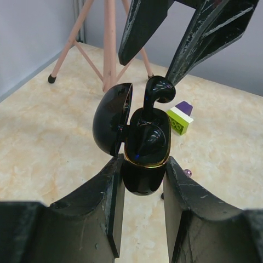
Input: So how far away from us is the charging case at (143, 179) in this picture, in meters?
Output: About 0.112m.
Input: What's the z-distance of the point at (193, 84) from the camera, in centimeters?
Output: Maybe 74.2cm.
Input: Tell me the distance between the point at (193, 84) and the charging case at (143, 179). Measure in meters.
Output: Looks like 0.681m.
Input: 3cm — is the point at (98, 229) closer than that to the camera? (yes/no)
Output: no
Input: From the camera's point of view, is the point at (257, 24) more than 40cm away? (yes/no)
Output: yes
